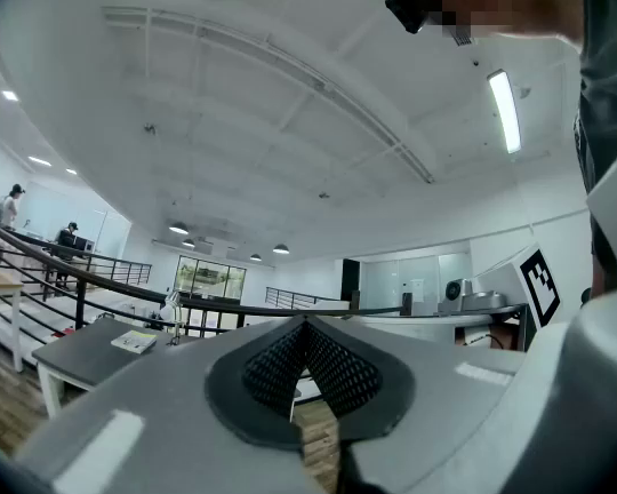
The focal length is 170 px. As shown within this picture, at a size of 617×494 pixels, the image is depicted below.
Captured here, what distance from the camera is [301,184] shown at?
155.33 inches

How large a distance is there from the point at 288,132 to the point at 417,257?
4708 mm

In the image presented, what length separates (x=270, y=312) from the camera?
157.4cm

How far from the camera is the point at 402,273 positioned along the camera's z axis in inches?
192.83

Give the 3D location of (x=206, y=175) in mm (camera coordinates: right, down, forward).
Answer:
(-2564, -1759, 3703)

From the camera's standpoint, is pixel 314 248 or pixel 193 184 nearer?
pixel 193 184

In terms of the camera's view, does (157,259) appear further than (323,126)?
Yes

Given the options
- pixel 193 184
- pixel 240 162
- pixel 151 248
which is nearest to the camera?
pixel 240 162

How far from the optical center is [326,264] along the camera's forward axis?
563.7cm

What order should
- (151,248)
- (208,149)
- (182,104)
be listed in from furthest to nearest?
1. (151,248)
2. (208,149)
3. (182,104)

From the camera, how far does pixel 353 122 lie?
7.059 ft

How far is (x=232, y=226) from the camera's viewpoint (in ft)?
21.471

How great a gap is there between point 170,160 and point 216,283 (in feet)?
16.403

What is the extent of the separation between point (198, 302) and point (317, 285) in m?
4.738

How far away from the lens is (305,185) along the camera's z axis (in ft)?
13.082

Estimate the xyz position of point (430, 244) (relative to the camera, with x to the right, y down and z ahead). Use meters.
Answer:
(2.305, -0.022, 2.894)

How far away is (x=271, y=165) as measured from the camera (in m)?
3.309

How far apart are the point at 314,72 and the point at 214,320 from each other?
27.220 ft

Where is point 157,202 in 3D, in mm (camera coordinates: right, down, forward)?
(-5115, -1401, 4560)

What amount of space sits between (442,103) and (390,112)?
2.443 ft

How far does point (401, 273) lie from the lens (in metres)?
4.924

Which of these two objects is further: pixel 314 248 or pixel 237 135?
pixel 314 248

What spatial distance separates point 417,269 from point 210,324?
25.871 feet
